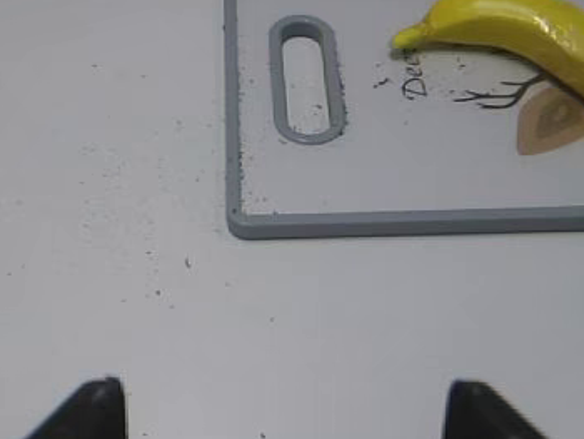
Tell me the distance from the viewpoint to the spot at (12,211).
About 42.8cm from the camera.

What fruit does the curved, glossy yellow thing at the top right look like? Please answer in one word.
Banana

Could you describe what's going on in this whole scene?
A white board with a grey rim and a handle slot lies on a pale surface scattered with dark specks. A shiny yellow banana-shaped object rests on it near part of a printed deer picture. Two dark gripper tips poke in at the bottom of the view.

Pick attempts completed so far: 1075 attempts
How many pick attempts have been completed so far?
So far, 1075 pick attempts have been completed.

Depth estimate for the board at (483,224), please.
Somewhere near 41.4cm.

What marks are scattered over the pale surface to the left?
Small dark specks

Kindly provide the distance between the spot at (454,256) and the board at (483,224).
My estimate is 2.3cm.

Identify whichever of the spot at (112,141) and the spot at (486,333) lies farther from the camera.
The spot at (112,141).

